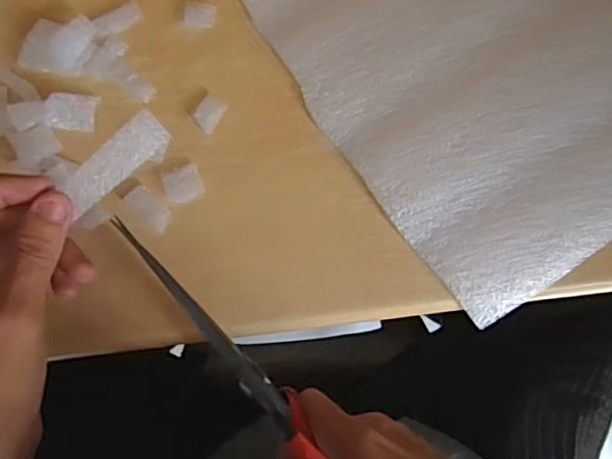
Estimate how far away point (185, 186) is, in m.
0.327
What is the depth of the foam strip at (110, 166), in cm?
27.2
